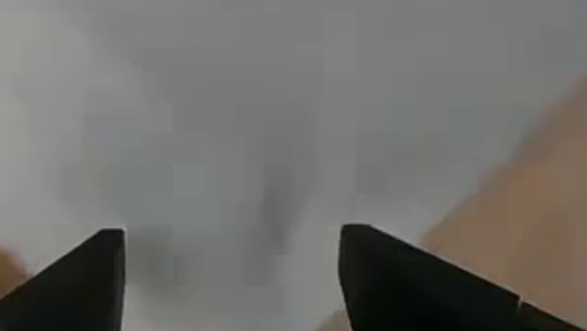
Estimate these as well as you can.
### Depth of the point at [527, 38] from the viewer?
120 mm

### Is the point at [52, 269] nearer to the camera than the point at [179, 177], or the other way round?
the point at [52, 269]

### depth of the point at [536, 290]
156 mm

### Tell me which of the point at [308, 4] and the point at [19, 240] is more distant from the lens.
the point at [19, 240]

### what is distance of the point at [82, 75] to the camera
123 mm

